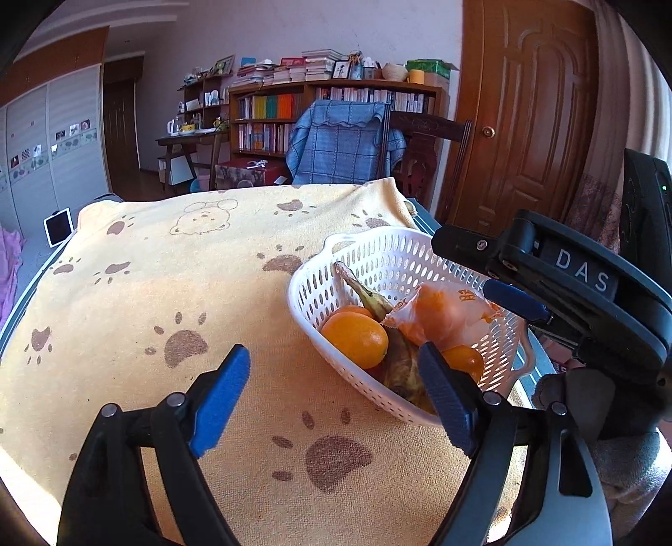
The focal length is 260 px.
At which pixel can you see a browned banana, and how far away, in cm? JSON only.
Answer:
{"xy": [398, 366], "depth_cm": 15.4}

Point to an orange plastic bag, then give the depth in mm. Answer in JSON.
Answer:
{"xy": [444, 313], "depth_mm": 160}

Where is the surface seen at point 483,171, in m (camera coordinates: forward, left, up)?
(1.203, -0.846, 0.601)

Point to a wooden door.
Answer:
[528, 105]

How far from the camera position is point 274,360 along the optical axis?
205mm

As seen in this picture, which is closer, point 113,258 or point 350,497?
point 350,497

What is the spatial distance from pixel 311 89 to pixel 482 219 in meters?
1.311

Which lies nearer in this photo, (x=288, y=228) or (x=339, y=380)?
(x=339, y=380)

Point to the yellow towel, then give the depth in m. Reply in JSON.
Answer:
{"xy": [168, 294], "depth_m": 0.242}

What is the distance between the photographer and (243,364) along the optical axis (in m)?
0.099

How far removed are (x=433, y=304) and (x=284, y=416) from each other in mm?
134

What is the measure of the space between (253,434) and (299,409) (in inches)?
1.58

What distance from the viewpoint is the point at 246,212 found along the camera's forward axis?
39.8 cm

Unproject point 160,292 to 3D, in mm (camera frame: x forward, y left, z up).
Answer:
(242, 193, -17)

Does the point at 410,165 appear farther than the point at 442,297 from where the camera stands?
Yes

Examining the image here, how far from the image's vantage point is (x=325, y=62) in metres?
1.122

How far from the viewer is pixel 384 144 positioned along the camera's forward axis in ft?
3.583

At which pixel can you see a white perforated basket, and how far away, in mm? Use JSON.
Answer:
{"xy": [377, 261], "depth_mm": 255}

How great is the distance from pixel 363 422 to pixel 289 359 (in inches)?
3.18

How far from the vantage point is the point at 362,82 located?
1118 millimetres

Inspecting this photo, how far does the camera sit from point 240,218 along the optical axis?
0.383m

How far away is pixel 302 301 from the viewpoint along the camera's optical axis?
0.187m

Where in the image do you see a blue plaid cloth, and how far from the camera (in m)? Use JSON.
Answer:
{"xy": [344, 143], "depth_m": 1.198}
